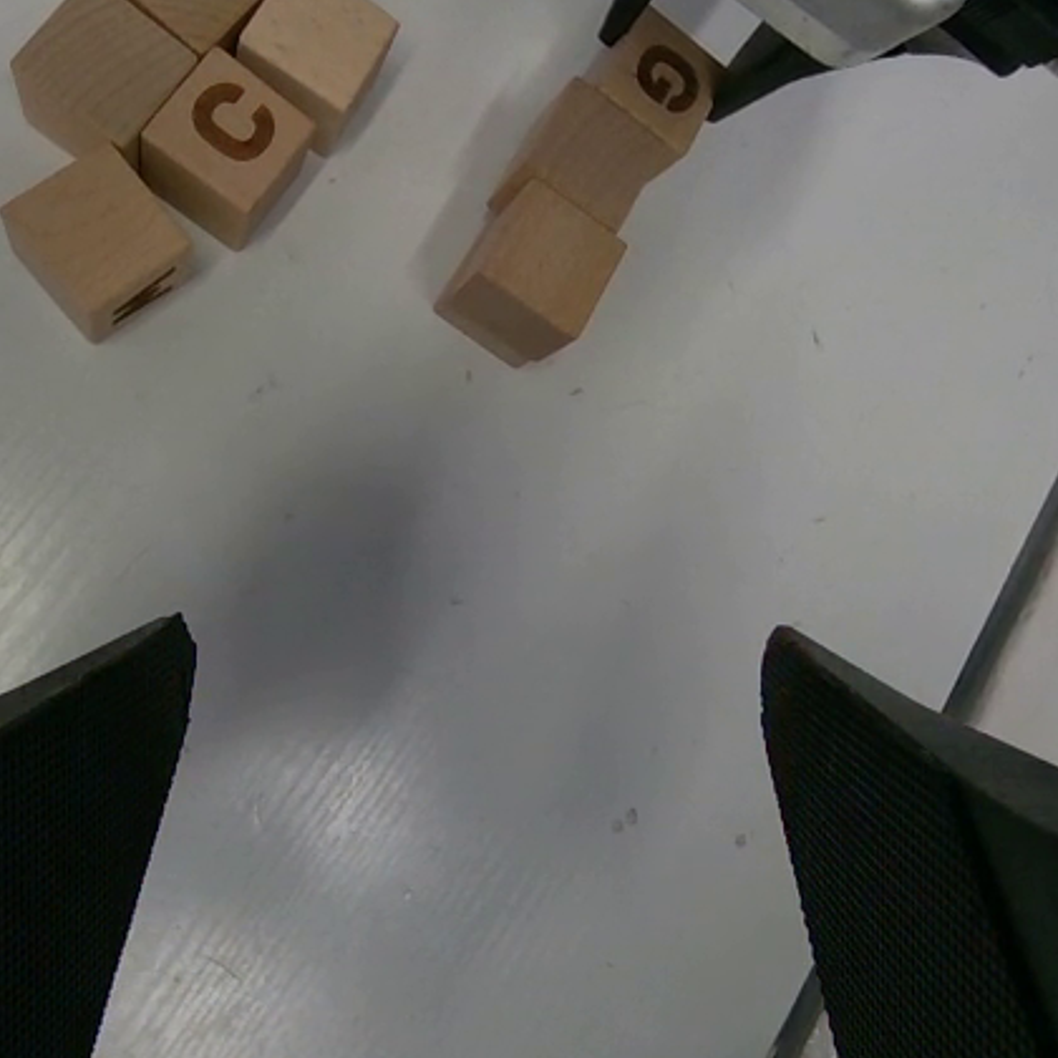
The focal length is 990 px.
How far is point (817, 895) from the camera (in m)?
0.121
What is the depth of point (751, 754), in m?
0.306
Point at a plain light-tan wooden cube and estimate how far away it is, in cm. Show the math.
Position in the image: (96, 69)
Endpoints: (53, 137), (146, 18)
Span in pixels = sqrt((146 - 53)**2 + (137 - 18)**2) = 151 px
Actual span ~ 3.6 cm
Distance = focal length * actual span / span in pixels = 990 * 3.6 / 151 = 23.6 cm
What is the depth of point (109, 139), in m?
0.224
